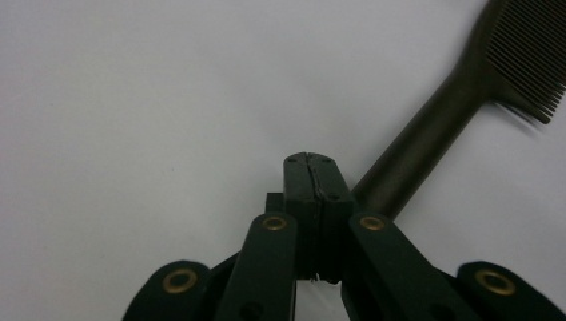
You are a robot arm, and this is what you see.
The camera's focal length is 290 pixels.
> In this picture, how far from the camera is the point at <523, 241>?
11.7 centimetres.
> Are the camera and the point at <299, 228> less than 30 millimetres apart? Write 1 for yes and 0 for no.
0
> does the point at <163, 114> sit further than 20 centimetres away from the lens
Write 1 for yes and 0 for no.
0
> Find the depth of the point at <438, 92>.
12.9 centimetres.
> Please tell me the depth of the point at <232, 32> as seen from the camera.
14.5 centimetres.
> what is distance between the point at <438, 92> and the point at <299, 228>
9.7 centimetres.
